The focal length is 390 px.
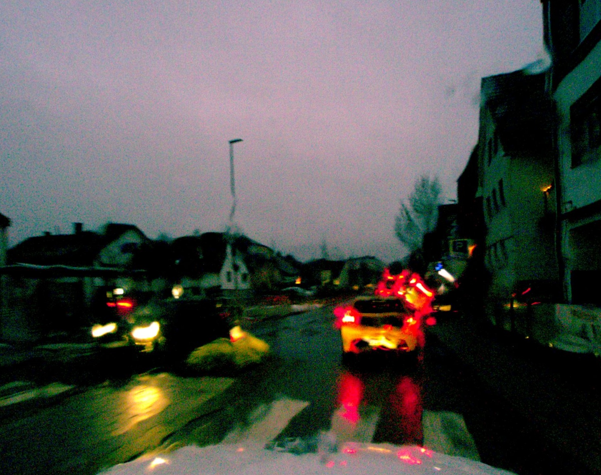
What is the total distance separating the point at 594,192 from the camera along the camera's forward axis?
1036cm

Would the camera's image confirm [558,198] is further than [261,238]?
Yes

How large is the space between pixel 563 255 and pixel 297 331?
8697 millimetres

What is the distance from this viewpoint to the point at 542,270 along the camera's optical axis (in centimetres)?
1645

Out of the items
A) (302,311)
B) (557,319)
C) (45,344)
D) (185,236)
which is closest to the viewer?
(557,319)

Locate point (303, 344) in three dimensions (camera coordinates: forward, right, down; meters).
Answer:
(10.81, 0.06, 3.04)

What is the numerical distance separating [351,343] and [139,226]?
32.4m

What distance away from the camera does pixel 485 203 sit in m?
24.1

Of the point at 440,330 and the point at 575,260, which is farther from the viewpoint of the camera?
the point at 440,330

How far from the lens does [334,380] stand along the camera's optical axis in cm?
634

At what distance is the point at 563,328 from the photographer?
22.8ft

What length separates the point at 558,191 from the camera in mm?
12082

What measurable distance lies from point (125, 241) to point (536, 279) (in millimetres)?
31453

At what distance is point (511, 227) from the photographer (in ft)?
56.9

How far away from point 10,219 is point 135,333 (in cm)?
2112

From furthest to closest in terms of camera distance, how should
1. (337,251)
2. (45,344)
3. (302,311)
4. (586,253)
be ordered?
(337,251) > (302,311) > (586,253) > (45,344)

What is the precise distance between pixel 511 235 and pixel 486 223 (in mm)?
7300

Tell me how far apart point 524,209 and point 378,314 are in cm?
1195

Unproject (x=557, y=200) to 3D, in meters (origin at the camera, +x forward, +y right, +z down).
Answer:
(12.09, 7.65, -1.03)

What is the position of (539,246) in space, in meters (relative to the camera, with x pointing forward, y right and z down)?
(16.62, 9.91, 0.46)

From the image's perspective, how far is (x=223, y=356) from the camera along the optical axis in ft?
24.9

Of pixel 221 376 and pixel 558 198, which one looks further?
pixel 558 198

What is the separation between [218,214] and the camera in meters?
8.58
